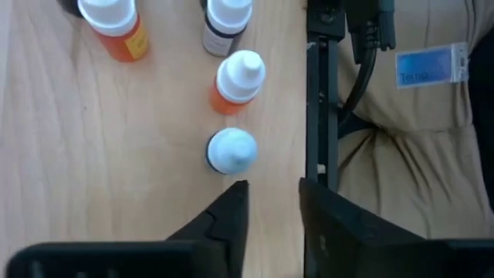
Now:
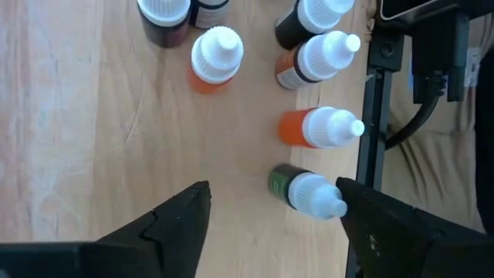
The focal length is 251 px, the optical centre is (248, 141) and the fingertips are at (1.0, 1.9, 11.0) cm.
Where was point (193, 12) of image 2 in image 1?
out of view
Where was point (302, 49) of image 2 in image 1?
[208, 3]
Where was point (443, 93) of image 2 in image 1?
[378, 45]
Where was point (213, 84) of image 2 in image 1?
[113, 38]
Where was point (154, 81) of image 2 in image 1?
[70, 49]
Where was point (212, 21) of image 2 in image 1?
out of view
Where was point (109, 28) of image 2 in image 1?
out of view
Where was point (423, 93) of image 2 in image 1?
[359, 48]
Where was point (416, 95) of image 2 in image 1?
[355, 54]
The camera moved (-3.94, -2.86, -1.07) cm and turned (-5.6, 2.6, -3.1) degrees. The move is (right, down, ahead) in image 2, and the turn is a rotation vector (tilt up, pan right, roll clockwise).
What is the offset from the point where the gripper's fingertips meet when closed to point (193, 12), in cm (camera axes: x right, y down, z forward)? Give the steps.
Same point in image 1: out of view, so can't triangulate
Depth by eye ≈ 10.1 cm
Right of the camera = (x - centre x) × depth / focal length = (193 - 248) × 10.1 / 251 = -2.2 cm
Down from the camera = (y - centre y) × depth / focal length = (12 - 141) × 10.1 / 251 = -5.2 cm
From the fingertips = (right, down, depth) - fingertips = (-2.2, -5.2, 10.1) - (1.0, 1.9, 11.0) = (-3.2, -7.1, -0.9) cm
Would the fingertips close on that exact spot? no
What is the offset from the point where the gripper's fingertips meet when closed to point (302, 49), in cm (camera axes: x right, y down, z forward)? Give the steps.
Same point in image 1: (208, 3)
Lens distortion: small
Corrected for the turn = (208, 3) rotated by (5.6, -2.6, 3.1) degrees = (202, -35)
Parallax in x = 202 - 302 = -100 px
Pixels from centre = 202 - 248 = -46 px
Depth = (focal length × move right - pixels from centre × move ahead) / parallax = (251 × (-3.94) - (-46) × (-1.07)) / (-100) = (-988.94 - 49.22) / (-100) = -1038.16 / (-100) = 10.4 cm
Right of the camera = (x - centre x) × depth / focal length = (302 - 248) × 10.4 / 251 = 2.2 cm
Down from the camera = (y - centre y) × depth / focal length = (49 - 141) × 10.4 / 251 = -3.8 cm
From the fingertips = (right, down, depth) - fingertips = (2.2, -3.8, 10.4) - (1.0, 1.9, 11.0) = (1.2, -5.7, -0.6) cm
Would the fingertips close on that exact spot? no
